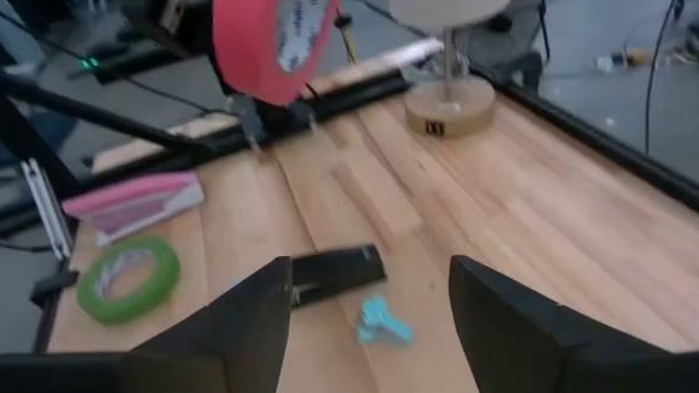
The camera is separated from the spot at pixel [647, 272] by 15 in.
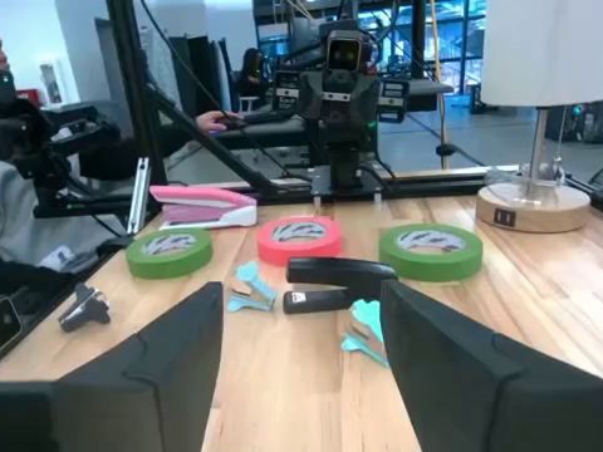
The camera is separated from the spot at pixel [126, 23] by 25 in.
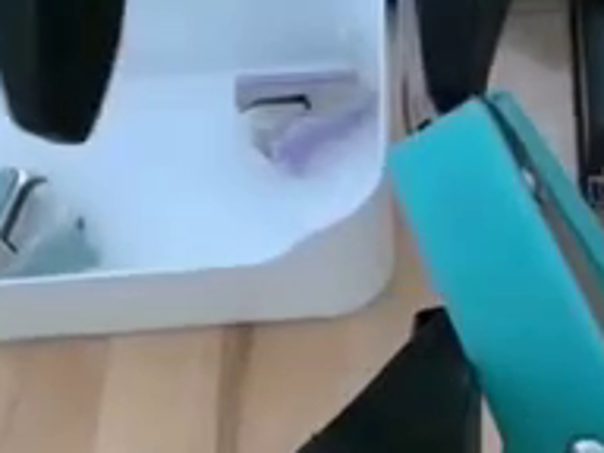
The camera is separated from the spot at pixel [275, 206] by 17 in.
